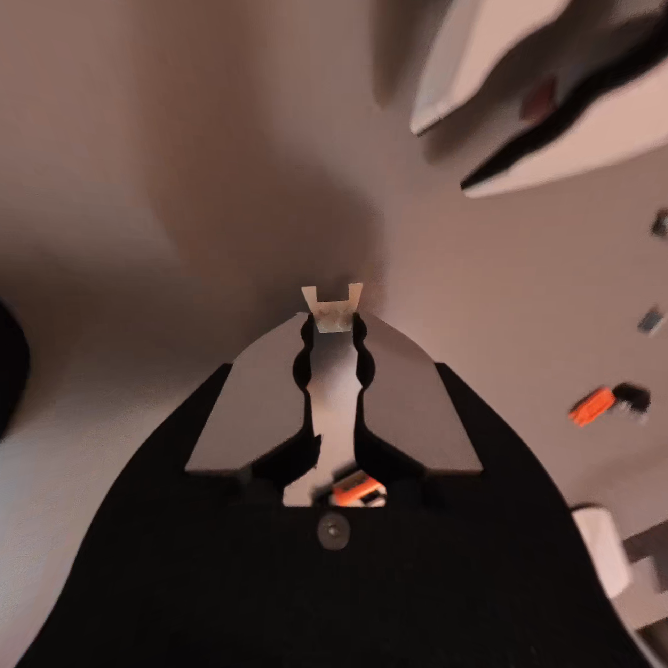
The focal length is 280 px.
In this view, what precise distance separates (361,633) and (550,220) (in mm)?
195

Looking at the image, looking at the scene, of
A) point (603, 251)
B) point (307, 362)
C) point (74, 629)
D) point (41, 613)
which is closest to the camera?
point (74, 629)

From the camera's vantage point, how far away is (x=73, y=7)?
0.106 m

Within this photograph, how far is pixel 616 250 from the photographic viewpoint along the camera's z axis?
0.166m

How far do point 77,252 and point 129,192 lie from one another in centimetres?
3.9

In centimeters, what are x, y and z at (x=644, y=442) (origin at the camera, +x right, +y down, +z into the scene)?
(25.2, 8.8, 22.7)

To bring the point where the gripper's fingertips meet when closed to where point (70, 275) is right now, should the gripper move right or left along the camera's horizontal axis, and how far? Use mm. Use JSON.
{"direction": "left", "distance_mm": 130}

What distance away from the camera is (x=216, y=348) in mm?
160

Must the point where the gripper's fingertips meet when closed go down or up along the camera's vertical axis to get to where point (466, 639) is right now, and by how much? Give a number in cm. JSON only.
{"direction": "down", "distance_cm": 5.0}

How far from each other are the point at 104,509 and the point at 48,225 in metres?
0.142

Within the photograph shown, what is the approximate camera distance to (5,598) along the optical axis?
0.687ft

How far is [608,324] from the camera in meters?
0.184

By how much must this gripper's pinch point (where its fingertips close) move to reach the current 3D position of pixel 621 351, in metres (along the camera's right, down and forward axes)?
(0.197, 0.020, 0.048)

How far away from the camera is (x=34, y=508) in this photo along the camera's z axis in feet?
0.604

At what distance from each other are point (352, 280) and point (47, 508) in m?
0.249

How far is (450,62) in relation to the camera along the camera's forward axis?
83mm

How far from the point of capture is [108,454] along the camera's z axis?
0.176m

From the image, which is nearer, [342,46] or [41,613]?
[342,46]

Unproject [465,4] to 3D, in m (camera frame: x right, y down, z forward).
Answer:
(0.035, -0.086, 0.073)

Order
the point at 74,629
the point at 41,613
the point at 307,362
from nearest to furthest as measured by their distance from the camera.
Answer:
the point at 74,629, the point at 307,362, the point at 41,613

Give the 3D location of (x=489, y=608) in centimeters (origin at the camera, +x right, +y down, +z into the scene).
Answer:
(2.3, 4.0, 4.1)

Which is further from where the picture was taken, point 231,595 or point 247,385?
point 247,385

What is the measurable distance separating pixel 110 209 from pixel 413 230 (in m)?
0.148

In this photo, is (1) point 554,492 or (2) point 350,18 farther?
(2) point 350,18

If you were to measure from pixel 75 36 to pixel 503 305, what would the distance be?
9.24 inches

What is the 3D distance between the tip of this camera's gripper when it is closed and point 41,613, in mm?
332

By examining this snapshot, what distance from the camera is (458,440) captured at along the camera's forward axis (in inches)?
2.73
